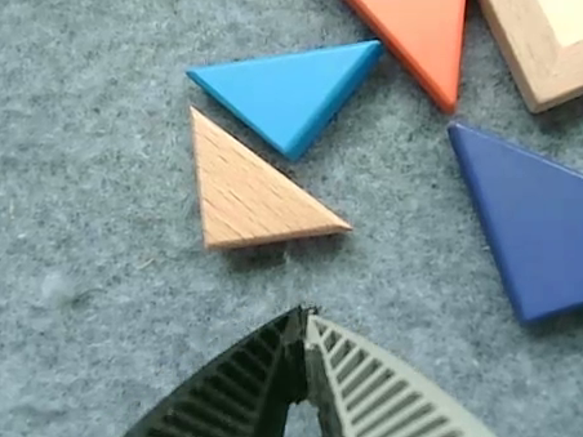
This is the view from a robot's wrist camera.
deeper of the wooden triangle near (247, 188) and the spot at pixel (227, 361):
the wooden triangle near (247, 188)
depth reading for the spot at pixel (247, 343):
11.5cm
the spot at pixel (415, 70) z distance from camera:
13.2cm
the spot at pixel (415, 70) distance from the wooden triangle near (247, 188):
4.7cm
